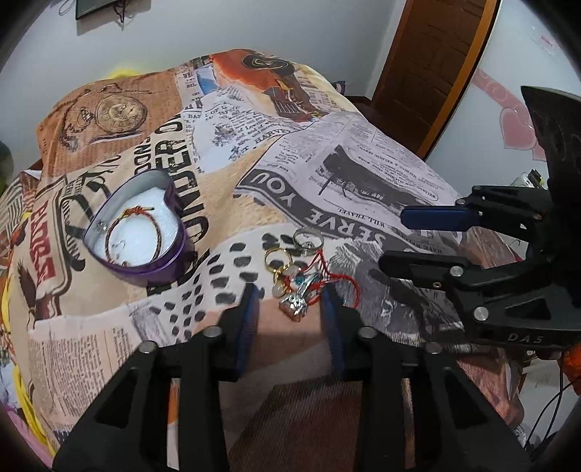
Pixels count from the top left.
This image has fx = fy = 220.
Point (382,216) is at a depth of 18 cm.
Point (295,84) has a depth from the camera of 49 cm.
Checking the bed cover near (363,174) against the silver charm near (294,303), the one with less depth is the silver charm.
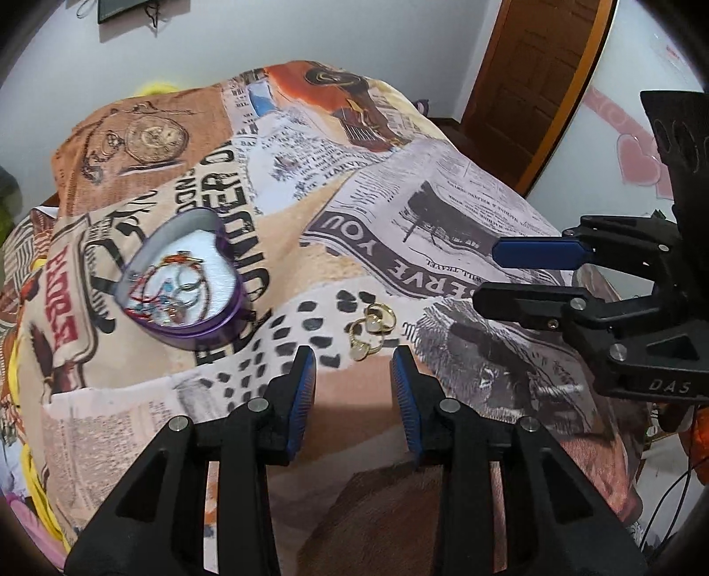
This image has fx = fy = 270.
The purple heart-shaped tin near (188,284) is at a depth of 16 cm.
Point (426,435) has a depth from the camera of 7 cm.
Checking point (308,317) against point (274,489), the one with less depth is point (274,489).
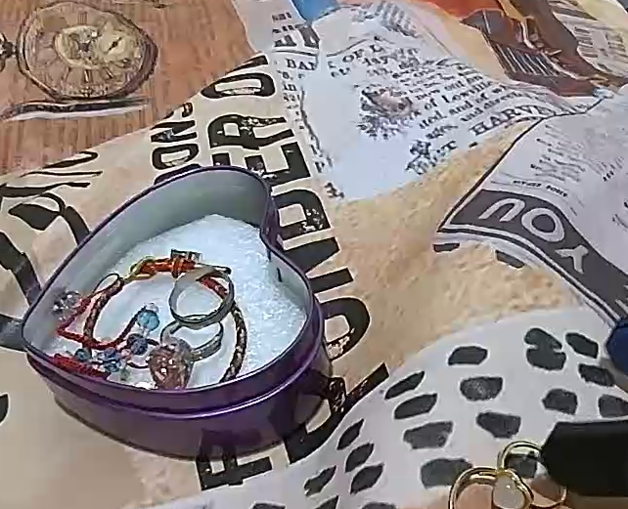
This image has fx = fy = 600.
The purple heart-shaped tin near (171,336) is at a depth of 19 cm.
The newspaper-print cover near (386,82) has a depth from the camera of 34 cm.
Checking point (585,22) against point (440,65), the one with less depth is point (440,65).
